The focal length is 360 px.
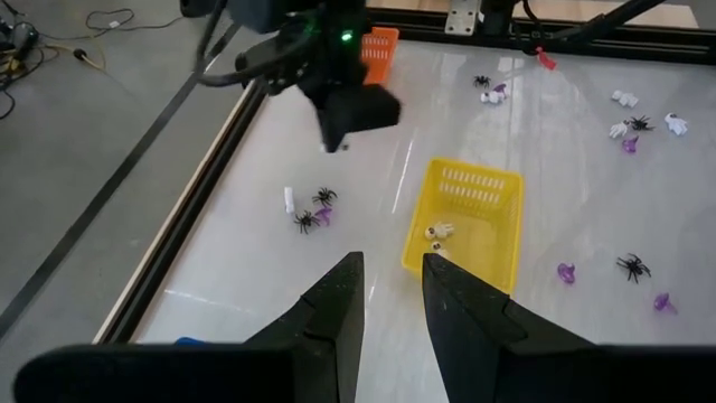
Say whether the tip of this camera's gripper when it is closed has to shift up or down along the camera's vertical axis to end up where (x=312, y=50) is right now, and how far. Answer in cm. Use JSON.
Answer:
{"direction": "up", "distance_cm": 15.7}

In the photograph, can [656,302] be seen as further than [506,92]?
No

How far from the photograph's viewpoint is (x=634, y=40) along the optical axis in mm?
614

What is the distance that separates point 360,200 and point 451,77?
0.286 meters

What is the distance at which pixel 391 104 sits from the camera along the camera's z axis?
32.3 cm

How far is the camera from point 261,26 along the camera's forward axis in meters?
0.281

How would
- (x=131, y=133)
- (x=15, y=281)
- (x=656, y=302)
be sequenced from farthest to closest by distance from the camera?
1. (x=131, y=133)
2. (x=15, y=281)
3. (x=656, y=302)

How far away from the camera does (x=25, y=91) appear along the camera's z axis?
2128mm

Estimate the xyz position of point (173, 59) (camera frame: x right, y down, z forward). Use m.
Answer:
(-1.150, -0.892, 2.207)

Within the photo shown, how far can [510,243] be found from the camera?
0.386 m

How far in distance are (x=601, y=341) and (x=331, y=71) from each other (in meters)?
0.386

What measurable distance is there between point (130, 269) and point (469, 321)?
1.645m

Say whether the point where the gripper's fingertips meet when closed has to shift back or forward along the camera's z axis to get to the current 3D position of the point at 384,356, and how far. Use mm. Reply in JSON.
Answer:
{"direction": "forward", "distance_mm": 269}

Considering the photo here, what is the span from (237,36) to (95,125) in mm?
1003

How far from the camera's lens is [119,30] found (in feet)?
7.969

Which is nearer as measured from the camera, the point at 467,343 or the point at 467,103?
the point at 467,343

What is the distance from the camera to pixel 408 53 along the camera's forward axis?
65.3 cm

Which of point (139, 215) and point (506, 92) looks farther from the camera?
point (139, 215)

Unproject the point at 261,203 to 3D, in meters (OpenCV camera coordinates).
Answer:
(-0.136, -0.003, 0.495)

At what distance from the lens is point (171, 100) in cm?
199.9

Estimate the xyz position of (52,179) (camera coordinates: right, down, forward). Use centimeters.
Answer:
(-148.7, -12.3, 172.2)

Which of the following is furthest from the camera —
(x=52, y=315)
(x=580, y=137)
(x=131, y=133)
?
(x=131, y=133)

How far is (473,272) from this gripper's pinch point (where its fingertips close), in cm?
33.3

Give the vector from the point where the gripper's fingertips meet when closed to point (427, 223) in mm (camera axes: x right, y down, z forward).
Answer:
(73, 4, 343)

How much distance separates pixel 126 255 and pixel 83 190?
1.636 ft

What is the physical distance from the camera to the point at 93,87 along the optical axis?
2.108m

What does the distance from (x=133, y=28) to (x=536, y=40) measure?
2.747 metres
